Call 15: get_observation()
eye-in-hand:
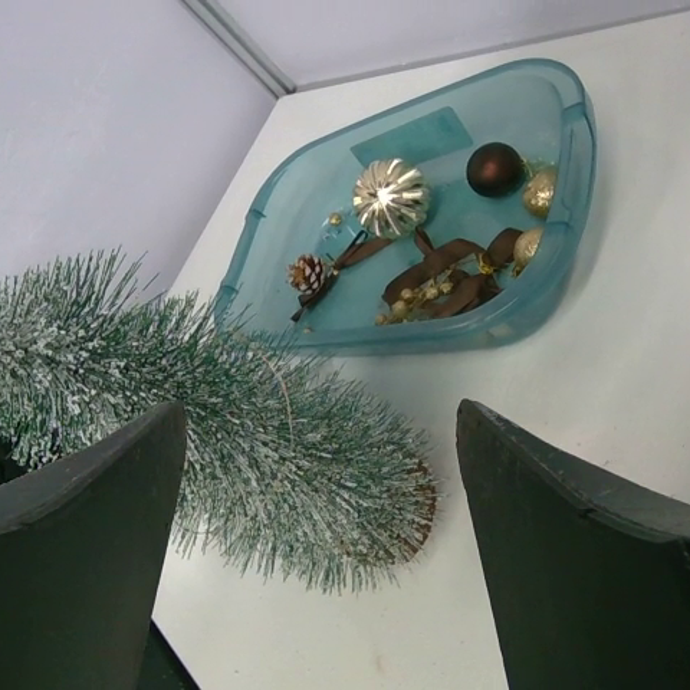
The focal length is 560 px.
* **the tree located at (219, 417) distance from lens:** 26 cm
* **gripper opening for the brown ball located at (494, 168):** 5 cm
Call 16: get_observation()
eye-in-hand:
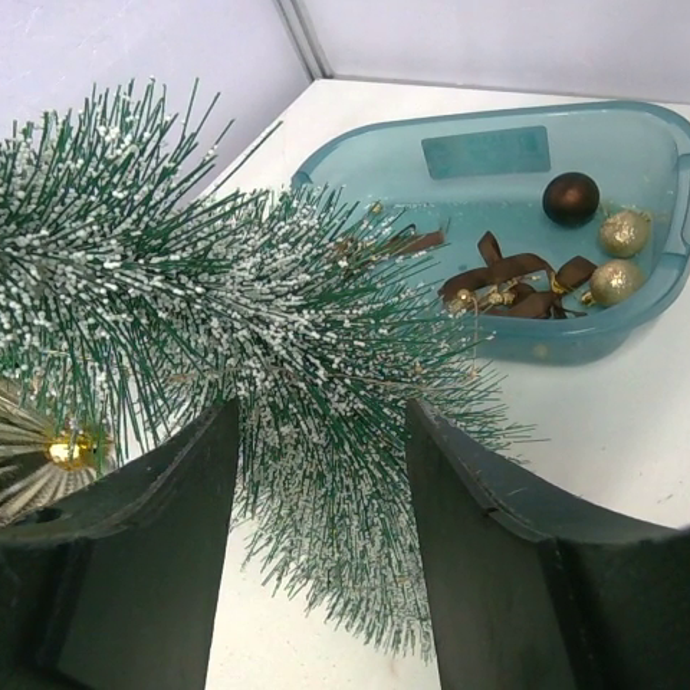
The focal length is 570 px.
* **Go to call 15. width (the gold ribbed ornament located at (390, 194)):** 7 cm
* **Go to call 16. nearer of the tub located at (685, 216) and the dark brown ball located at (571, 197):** the tub
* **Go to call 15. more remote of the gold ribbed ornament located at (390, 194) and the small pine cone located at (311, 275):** the small pine cone
